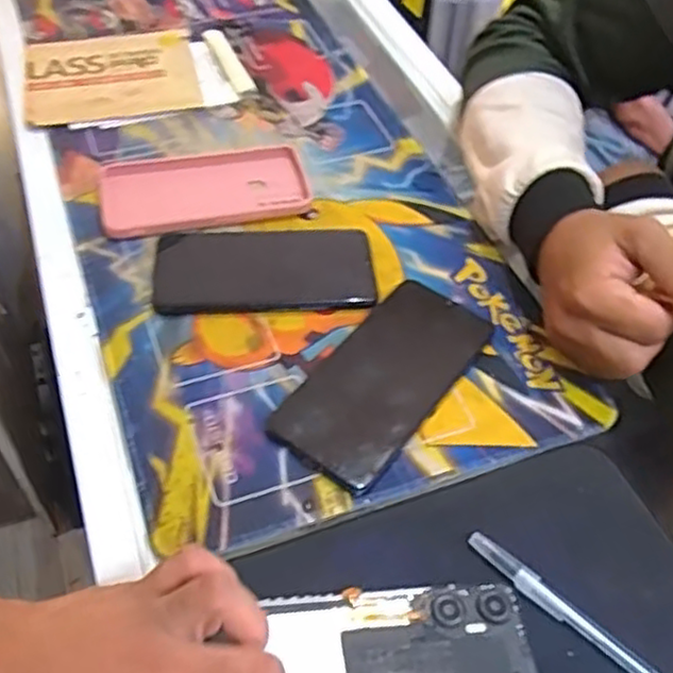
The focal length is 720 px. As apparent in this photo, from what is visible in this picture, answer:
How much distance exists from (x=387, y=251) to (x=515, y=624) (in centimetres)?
28.3

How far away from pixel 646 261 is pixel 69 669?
1.217ft

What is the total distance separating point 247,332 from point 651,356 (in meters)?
0.251

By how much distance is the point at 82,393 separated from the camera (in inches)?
17.74

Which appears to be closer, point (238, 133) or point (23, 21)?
point (238, 133)

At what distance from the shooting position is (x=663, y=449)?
0.737 metres

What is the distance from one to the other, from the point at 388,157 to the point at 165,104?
8.23 inches

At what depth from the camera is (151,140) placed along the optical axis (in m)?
0.616

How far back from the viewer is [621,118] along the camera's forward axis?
147.4 centimetres

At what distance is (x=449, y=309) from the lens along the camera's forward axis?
514mm

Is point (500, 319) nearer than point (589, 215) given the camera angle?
No

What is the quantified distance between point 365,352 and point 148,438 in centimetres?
15.0

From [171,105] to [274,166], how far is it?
0.127 meters

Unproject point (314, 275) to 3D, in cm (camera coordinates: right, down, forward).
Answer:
(-1.7, -4.4, 52.5)

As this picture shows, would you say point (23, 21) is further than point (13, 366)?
No

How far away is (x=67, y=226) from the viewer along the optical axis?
543 mm

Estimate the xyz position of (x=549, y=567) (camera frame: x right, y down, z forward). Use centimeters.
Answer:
(11.6, 12.7, 40.1)

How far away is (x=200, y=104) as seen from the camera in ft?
2.151

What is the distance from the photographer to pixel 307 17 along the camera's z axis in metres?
0.770

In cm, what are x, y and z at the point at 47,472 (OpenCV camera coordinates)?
(-50.8, 23.9, 122.6)

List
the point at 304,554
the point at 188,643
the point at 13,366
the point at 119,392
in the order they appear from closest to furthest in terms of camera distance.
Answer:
the point at 188,643
the point at 304,554
the point at 119,392
the point at 13,366

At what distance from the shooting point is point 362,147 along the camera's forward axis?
0.633 m

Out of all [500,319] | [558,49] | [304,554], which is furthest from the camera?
[558,49]
